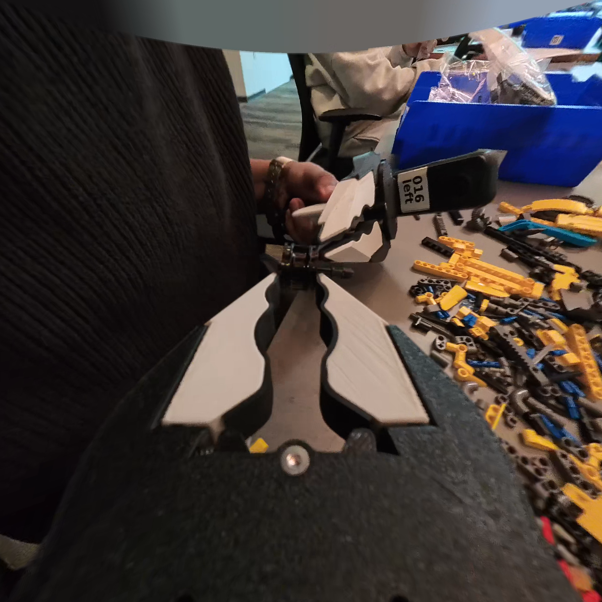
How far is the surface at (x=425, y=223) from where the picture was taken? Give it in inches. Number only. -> 13.8
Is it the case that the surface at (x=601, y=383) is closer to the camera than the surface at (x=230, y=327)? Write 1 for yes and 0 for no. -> 0
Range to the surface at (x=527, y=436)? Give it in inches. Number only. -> 6.9
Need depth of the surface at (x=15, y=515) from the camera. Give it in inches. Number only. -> 7.9
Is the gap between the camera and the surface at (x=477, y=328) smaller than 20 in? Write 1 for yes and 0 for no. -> 1
